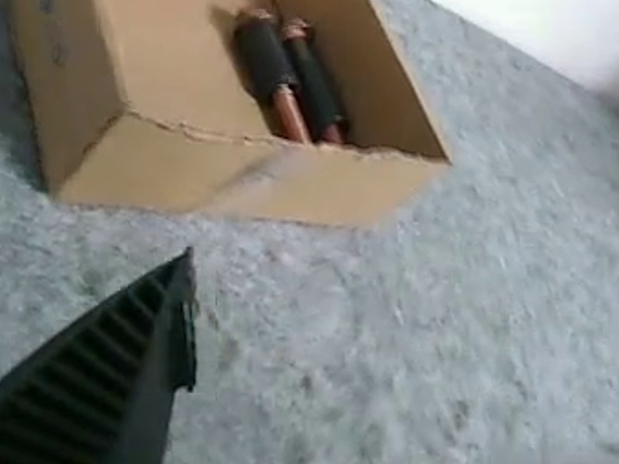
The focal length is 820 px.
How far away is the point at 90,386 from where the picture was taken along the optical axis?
10.2cm

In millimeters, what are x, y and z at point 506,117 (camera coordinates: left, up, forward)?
(-119, 69, 504)

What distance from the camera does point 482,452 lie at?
322 mm

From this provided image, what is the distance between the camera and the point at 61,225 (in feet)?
0.828

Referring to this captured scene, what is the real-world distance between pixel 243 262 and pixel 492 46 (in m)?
0.323

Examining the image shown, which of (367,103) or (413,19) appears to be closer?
(367,103)

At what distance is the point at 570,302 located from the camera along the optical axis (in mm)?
427

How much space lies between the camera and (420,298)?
1.149 ft

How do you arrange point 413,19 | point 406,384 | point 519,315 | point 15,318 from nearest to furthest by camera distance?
point 15,318 → point 406,384 → point 519,315 → point 413,19

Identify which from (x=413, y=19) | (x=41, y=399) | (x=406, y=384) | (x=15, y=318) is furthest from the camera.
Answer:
(x=413, y=19)

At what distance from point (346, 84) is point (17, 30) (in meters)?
0.145

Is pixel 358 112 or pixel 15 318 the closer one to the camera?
pixel 15 318

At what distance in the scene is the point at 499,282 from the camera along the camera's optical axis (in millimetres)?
395

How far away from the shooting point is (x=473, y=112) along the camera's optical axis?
0.478 meters

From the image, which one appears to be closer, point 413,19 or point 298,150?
point 298,150

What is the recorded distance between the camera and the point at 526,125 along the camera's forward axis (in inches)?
20.23

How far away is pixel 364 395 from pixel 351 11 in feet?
0.551

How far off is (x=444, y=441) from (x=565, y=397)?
91 millimetres

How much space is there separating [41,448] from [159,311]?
0.100ft

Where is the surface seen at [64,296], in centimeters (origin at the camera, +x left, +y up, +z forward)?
(7.2, -1.9, 24.0)

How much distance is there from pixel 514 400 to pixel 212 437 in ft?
0.501

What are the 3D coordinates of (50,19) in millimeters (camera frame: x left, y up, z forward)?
(85, 70, 260)

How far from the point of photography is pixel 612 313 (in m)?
0.449
